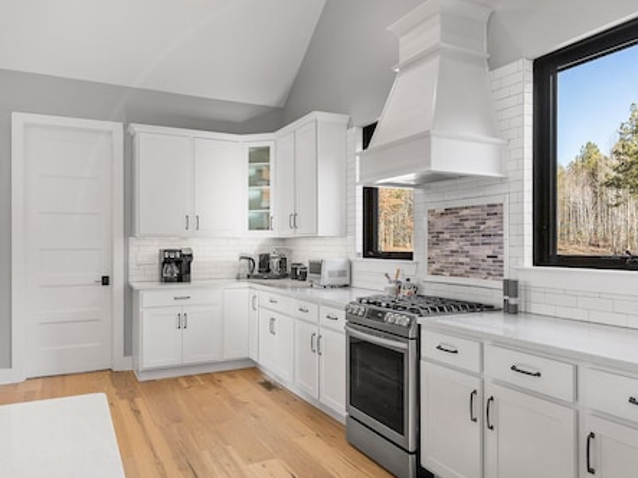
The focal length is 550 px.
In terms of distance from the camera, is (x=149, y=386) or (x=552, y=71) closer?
(x=552, y=71)

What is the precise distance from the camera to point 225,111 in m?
6.31

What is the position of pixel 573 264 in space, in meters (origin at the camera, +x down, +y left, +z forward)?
(0.14, -1.38, 2.86)

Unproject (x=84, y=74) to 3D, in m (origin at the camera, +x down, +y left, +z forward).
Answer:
(-1.61, 2.29, 5.61)

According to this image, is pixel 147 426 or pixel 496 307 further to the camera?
pixel 147 426

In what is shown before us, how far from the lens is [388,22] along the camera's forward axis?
14.6ft

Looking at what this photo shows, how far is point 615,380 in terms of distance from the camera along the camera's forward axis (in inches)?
71.5

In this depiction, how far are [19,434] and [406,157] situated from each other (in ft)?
8.05

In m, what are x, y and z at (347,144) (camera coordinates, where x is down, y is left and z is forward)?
(-0.87, -0.27, 5.10)

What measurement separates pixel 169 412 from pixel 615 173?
11.6ft

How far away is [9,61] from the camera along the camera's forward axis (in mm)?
5299

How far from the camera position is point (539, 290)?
2936 mm

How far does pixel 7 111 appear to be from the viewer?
5.35m

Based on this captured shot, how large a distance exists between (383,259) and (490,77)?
179 centimetres

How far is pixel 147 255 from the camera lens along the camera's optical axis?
5.84 metres

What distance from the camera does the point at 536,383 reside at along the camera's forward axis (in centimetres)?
214

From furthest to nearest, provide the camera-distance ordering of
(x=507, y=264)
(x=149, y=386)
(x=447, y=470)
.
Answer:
(x=149, y=386) > (x=507, y=264) > (x=447, y=470)

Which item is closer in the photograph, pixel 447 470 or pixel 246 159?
pixel 447 470

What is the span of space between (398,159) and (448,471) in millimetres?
1759

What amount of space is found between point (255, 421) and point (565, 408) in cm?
256

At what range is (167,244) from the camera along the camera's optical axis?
5.95m

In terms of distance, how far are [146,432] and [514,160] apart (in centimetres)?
304

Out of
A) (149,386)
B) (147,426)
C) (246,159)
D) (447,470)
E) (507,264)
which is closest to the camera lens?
(447,470)
